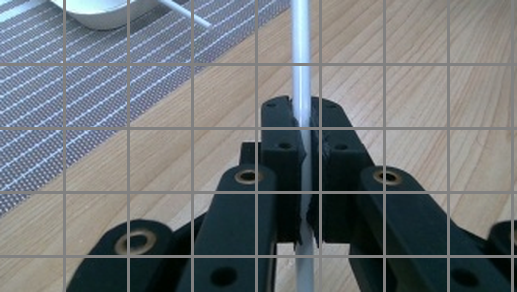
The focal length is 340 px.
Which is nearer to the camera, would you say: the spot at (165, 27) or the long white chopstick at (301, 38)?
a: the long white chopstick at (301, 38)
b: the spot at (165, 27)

a: the long white chopstick at (301, 38)

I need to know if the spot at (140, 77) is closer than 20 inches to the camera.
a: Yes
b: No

a: Yes

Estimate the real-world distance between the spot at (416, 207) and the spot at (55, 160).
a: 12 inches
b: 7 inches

b: 7 inches

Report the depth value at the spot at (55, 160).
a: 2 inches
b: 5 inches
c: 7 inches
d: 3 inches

c: 7 inches

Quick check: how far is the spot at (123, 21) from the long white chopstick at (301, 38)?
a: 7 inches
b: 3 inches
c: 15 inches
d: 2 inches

a: 7 inches

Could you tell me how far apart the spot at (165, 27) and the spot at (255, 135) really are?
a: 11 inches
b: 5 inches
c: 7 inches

b: 5 inches

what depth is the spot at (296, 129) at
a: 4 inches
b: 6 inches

a: 4 inches

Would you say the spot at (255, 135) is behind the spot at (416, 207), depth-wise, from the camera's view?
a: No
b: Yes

b: Yes

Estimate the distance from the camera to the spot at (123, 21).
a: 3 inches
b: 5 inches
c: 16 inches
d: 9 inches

d: 9 inches

